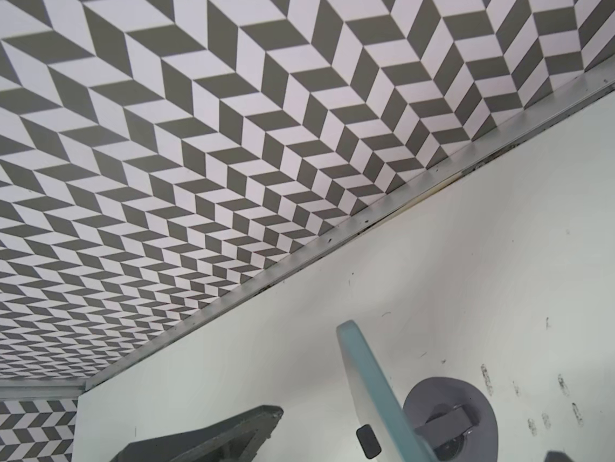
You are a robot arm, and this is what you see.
the depth at the point at [50, 4]?
22.6cm
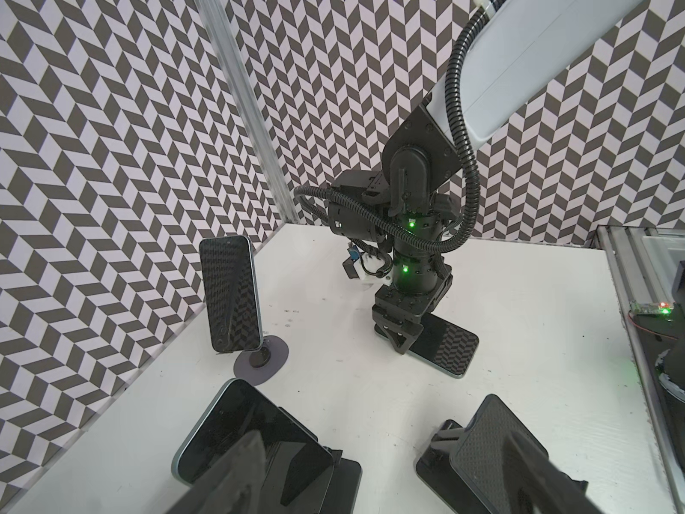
the depth at the point at [411, 364]?
39.1cm
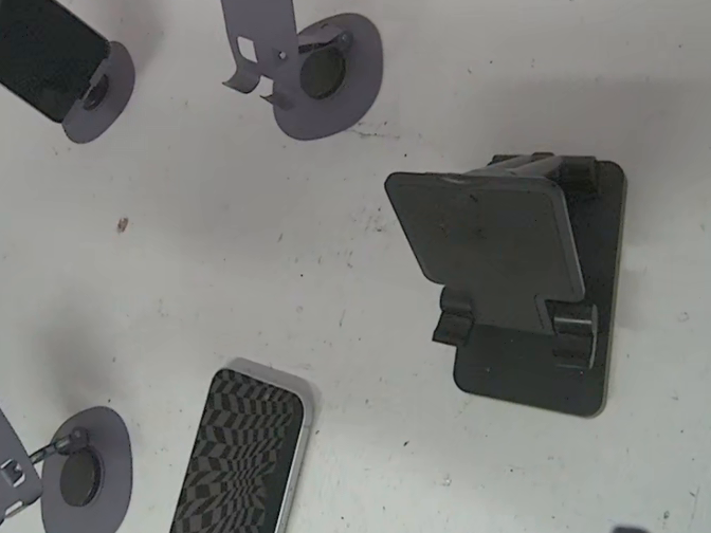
the depth at the point at [663, 379]?
33.1cm
